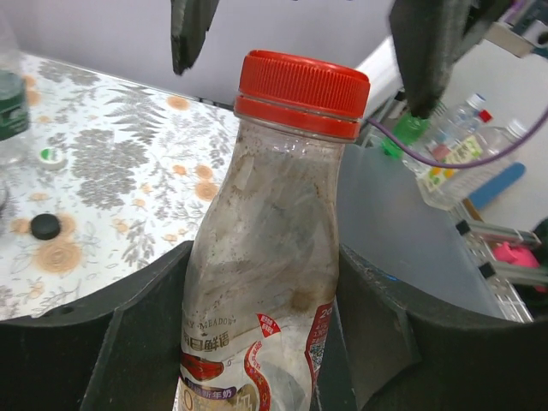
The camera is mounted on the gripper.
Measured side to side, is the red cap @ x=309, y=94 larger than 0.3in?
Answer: yep
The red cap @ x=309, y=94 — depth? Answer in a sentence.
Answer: The red cap @ x=309, y=94 sits about 3.5in away.
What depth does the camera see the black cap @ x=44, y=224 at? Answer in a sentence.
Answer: I'd estimate 14.9in.
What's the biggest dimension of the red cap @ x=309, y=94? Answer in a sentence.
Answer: I make the red cap @ x=309, y=94 about 1.5in.
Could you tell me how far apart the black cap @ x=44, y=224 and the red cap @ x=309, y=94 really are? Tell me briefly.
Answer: Approximately 15.6in.
